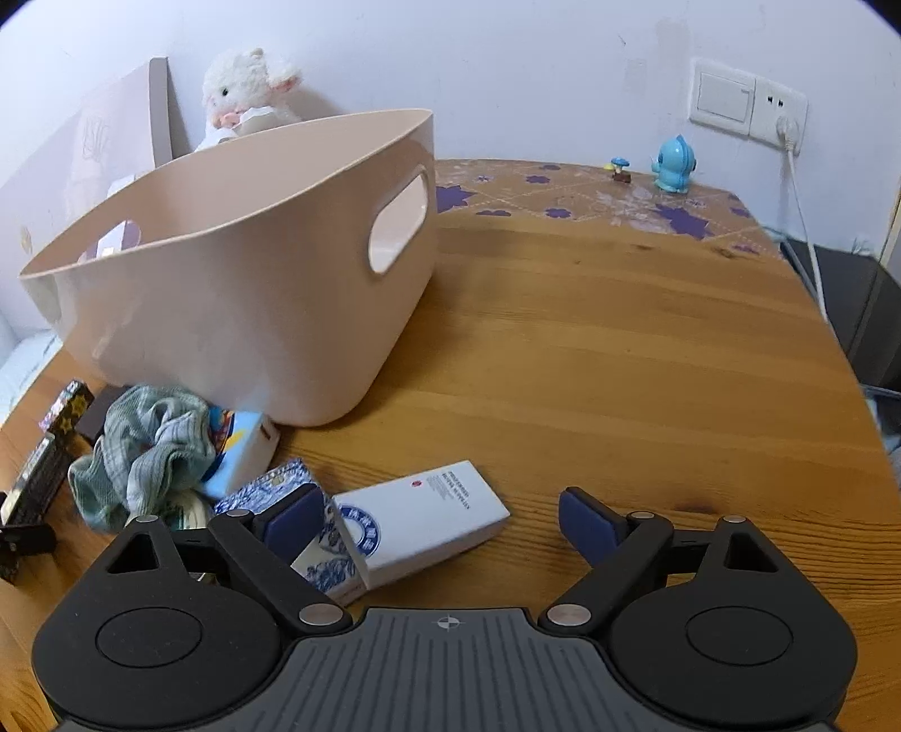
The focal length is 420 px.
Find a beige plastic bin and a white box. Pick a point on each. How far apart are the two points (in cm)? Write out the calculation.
Beige plastic bin: at (273, 280), depth ~ 13.8 cm
White box: at (398, 527), depth ~ 14.5 cm
Gap in the image plane ~ 9.9 cm
Depth gap = 14.5 - 13.8 = 0.7 cm
Distance = sqrt(gap in the image plane**2 + depth gap**2) = sqrt(9.9**2 + 0.7**2) = 9.9 cm
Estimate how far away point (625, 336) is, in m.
0.24
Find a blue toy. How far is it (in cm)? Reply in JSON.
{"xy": [674, 164], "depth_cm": 38.2}
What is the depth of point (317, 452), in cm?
20.3
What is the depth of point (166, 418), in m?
0.17
